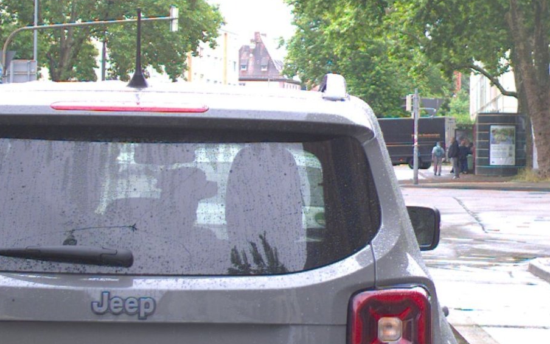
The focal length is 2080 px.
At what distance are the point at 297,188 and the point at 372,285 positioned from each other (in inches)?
11.7

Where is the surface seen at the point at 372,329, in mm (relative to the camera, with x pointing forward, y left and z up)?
(5041, -235, -379)

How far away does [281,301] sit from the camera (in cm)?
495

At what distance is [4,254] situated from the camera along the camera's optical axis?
16.2 ft

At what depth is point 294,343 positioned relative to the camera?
196 inches

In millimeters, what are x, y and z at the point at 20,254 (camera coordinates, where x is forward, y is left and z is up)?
(4955, 599, -193)

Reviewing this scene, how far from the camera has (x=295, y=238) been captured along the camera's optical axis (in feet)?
16.5

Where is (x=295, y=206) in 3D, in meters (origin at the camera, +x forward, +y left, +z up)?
(5.06, -0.05, -0.08)

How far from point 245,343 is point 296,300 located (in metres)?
0.16

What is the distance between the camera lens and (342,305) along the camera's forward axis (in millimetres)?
5047

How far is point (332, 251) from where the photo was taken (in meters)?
5.15

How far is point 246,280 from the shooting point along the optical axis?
196 inches

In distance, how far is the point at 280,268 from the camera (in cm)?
498

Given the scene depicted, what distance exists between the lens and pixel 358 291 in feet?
16.5
